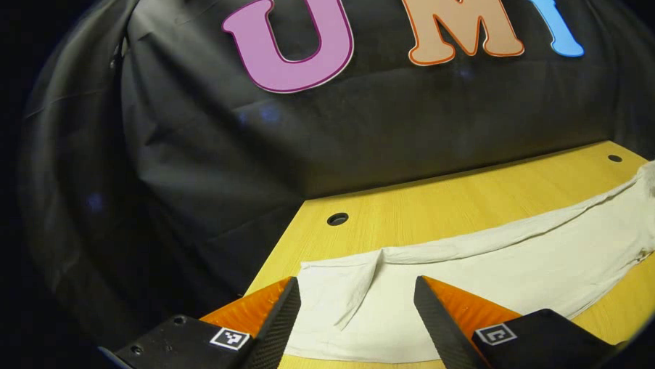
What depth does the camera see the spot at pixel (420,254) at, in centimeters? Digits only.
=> 32.3
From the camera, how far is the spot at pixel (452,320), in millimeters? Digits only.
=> 79
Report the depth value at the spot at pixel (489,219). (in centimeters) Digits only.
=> 34.5
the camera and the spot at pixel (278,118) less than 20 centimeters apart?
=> No.
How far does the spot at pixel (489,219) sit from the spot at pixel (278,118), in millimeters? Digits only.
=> 524
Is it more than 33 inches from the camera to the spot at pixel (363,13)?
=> No.
